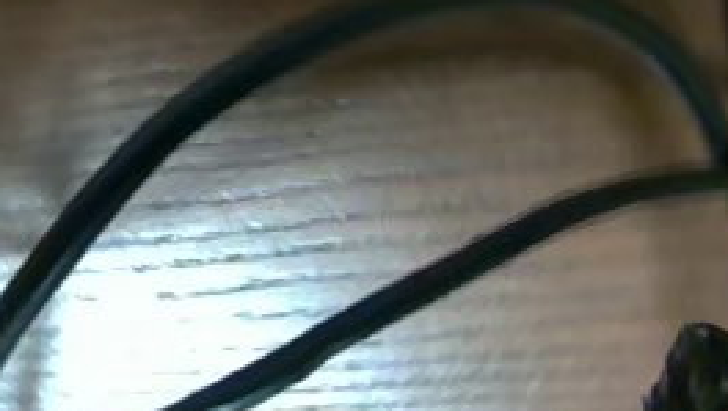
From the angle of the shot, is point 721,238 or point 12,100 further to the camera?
point 721,238

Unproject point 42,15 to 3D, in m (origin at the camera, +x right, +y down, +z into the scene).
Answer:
(-0.050, -0.030, 0.133)

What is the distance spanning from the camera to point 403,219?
5.92 inches

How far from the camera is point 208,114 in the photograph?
0.141 metres

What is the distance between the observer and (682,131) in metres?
0.152

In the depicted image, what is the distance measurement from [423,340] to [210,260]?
0.038 meters

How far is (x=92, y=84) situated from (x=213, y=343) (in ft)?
0.158

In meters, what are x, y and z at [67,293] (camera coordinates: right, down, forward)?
(-0.050, 0.015, 0.147)

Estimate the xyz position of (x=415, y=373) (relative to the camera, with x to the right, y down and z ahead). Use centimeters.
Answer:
(0.8, 2.8, 15.8)

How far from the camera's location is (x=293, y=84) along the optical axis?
14.1 centimetres

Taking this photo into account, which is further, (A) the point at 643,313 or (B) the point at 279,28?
(A) the point at 643,313

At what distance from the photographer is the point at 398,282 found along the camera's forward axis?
0.503ft

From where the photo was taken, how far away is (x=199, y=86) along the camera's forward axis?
0.457 feet

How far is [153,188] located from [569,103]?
2.65 inches

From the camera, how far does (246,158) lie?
144 mm

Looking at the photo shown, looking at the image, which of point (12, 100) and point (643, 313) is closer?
point (12, 100)

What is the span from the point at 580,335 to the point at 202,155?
0.069 m

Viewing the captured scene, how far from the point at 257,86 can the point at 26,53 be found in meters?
0.037

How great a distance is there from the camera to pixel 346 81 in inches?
5.61

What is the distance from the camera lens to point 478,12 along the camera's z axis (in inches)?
5.59

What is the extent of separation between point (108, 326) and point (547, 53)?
84 mm
